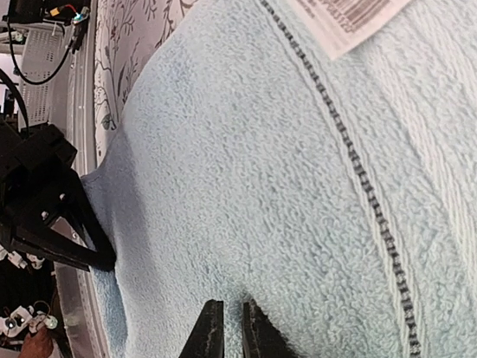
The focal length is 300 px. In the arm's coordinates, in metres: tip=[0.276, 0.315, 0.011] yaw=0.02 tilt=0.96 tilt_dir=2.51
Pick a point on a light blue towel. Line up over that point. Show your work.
Light blue towel: at (261, 180)
Where the gripper would land: (249, 304)
Offset right in the picture ≈ 0.007 m
Offset up in the picture ≈ 0.046 m
Picture right, in the arm's axes = (cos(yaw), sin(yaw)) = (cos(0.02), sin(0.02)) = (1.000, 0.020)
Picture up, in the arm's axes = (-sin(yaw), cos(yaw)) = (-0.020, 1.000)
Move = offset right * picture right + offset up * picture up = 0.007 * (1.000, 0.020) + 0.046 * (-0.020, 1.000) = (0.006, 0.046) m
New position = tip + move = (0.276, 0.315) + (0.006, 0.046) = (0.282, 0.361) m
Length of the move = sqrt(0.006^2 + 0.046^2) = 0.046 m
Lined up to begin with (within 0.02 m)? 0.046 >= 0.02, so no
